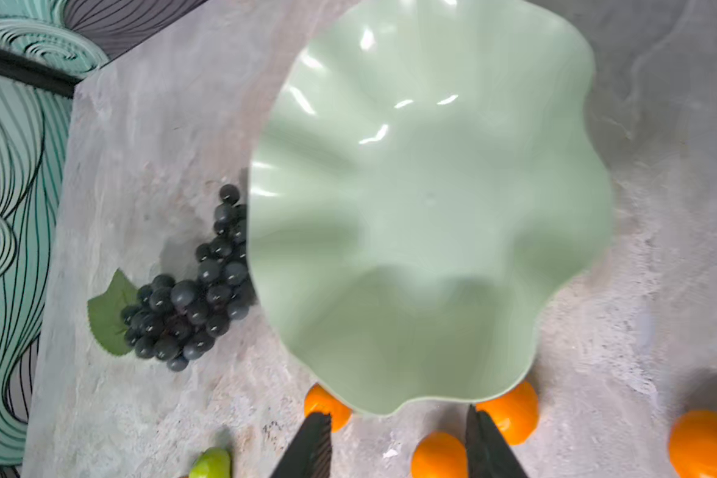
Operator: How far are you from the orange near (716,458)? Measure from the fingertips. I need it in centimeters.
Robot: approx 15 centimeters
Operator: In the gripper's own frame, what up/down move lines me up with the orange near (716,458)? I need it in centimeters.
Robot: The up/down move of the end effector in its own frame that lines it up with the orange near (716,458) is 7 centimeters down.
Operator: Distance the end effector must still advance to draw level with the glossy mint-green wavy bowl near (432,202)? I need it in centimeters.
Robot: It's 19 centimeters.
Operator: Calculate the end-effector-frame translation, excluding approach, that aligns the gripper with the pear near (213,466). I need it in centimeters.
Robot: 14 centimeters to the left and 24 centimeters down in the tool frame.
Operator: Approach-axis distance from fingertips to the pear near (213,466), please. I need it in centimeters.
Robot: 14 centimeters or so.
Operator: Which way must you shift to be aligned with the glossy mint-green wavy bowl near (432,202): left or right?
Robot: Right, I think.
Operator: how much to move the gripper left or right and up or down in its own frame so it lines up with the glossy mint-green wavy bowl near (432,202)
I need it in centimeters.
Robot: To line the gripper up with the glossy mint-green wavy bowl near (432,202) in its own frame, it should move 3 centimeters to the right and 4 centimeters down.
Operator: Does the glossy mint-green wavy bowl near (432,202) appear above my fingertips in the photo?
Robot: Yes.
